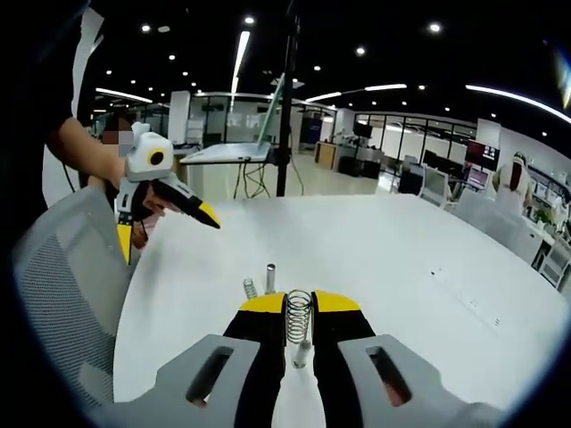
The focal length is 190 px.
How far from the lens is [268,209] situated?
56.6cm

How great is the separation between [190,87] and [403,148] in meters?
6.900

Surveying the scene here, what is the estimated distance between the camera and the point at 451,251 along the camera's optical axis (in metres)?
0.415

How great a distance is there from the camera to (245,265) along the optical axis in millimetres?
325

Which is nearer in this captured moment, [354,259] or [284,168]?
[354,259]

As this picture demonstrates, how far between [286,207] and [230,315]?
406mm

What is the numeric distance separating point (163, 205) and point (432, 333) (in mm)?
502

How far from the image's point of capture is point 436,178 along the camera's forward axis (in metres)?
1.804

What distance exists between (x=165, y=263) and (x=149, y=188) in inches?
5.57

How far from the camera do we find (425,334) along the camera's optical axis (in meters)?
0.187

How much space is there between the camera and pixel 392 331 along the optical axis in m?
0.205

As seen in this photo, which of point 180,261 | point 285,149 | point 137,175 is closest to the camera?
point 137,175

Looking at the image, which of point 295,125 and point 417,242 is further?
point 295,125

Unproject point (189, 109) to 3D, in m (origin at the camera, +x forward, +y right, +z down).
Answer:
(4.594, -3.177, -3.114)

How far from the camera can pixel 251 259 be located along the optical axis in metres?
0.340

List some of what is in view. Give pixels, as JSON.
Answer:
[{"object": "grey mesh chair", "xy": [62, 295]}]

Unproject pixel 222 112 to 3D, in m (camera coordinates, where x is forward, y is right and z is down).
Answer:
(4.945, -2.138, -2.973)

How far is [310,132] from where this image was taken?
524.9 cm
